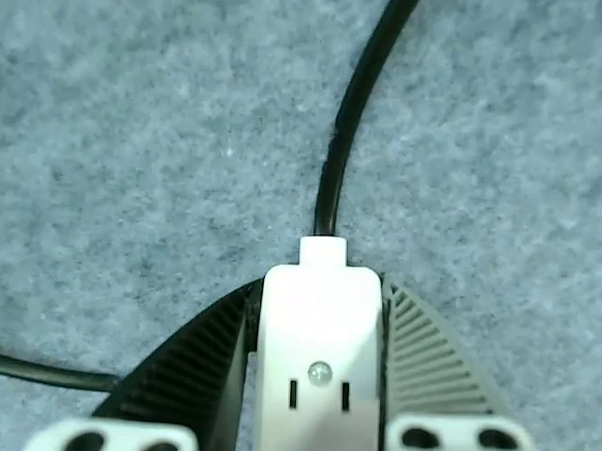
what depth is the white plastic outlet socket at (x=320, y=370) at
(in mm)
103 mm
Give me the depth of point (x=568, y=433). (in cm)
15.5 cm
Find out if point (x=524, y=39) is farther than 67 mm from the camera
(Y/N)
Y
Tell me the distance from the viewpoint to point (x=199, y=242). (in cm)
11.6 cm
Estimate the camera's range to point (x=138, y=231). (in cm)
11.4 cm
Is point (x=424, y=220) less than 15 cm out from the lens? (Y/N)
Y
